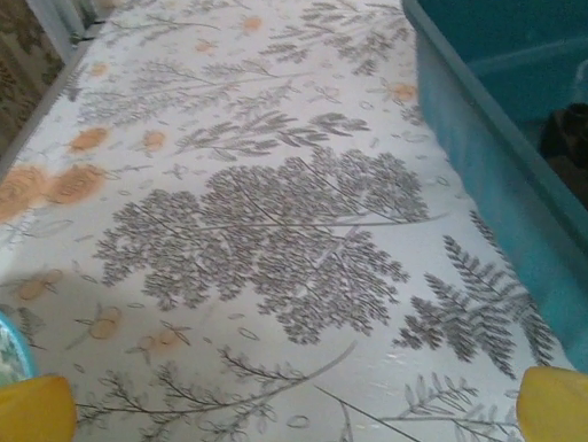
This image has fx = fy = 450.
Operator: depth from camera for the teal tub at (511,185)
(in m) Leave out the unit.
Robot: 0.137
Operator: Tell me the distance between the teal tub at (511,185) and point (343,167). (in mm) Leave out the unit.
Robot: 97
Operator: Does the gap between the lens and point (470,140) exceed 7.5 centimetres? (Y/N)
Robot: Y
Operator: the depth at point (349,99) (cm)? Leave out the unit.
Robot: 25.7
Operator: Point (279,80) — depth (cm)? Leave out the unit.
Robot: 28.0
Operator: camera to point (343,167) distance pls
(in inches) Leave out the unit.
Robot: 8.8
